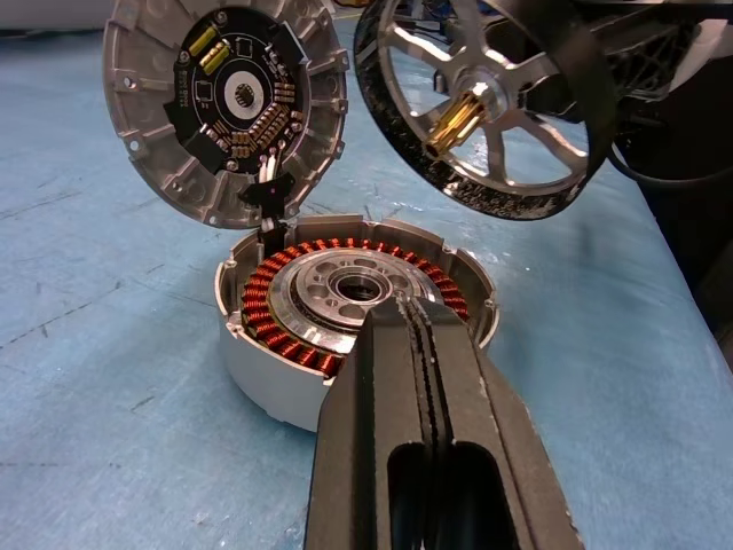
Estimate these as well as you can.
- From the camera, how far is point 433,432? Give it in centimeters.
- 6.3 cm.
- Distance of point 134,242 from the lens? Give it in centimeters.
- The camera is 21.5 cm from point 134,242.
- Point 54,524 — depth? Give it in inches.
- 4.3 in from the camera.
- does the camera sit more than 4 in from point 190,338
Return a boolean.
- True
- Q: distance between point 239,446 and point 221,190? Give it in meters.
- My estimate is 0.085 m.
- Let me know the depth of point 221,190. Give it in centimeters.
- 15.7 cm, roughly.
